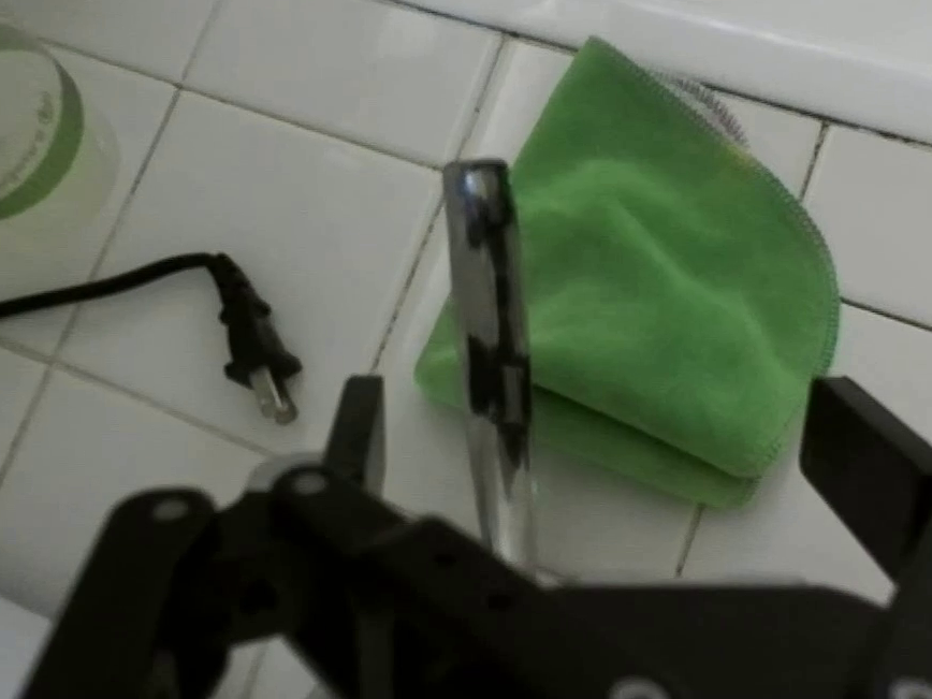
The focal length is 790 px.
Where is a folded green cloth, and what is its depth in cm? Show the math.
Position in the image: (671, 281)
Edge pixels: (581, 459), (736, 125)
Apparent size = √((736 - 581)² + (459 - 125)²) = 368 px
Actual size ≈ 12.0 cm
Distance from the camera = focal length · actual size / apparent size = 790 · 12.0 / 368 = 25.8 cm
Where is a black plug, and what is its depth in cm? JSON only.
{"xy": [258, 340], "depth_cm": 25.7}
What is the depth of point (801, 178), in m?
0.26
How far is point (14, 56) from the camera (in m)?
0.23
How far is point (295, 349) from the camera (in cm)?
27.3
